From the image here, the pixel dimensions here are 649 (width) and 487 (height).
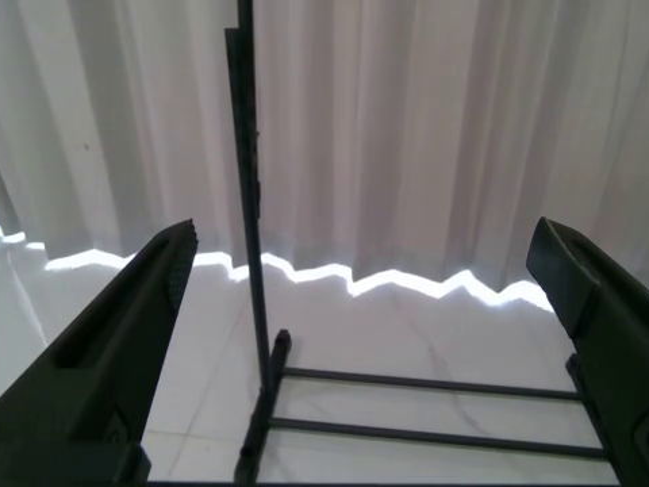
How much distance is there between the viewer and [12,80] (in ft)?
3.841

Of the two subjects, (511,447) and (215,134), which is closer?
(511,447)

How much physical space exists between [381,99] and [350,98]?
0.080 metres

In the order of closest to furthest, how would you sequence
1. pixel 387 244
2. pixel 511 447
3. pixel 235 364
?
1. pixel 511 447
2. pixel 235 364
3. pixel 387 244

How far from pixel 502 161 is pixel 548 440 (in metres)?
0.686

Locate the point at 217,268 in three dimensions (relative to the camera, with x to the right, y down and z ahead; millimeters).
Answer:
(-326, 77, 1353)

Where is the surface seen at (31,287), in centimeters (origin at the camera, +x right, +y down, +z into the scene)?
(-83.2, 12.6, 125.3)

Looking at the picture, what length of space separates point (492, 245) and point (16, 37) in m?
1.389

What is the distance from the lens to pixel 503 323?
119.3 cm

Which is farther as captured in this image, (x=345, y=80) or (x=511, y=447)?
(x=345, y=80)

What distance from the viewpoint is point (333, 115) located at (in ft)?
3.825

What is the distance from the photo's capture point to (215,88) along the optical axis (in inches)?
44.94

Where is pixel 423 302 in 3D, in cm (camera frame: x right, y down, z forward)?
(28.8, 17.0, 126.4)

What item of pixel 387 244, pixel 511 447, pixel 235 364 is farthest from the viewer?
pixel 387 244

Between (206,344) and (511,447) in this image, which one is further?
(206,344)

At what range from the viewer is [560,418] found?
937 mm

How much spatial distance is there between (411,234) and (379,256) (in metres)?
0.118

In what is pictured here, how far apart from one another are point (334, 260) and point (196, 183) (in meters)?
0.470

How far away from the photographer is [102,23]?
42.94 inches

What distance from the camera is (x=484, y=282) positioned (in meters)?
1.329

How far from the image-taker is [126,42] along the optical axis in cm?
111.8

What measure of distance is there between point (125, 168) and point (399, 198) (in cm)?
79.7

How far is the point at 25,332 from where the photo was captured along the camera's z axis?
1113 millimetres
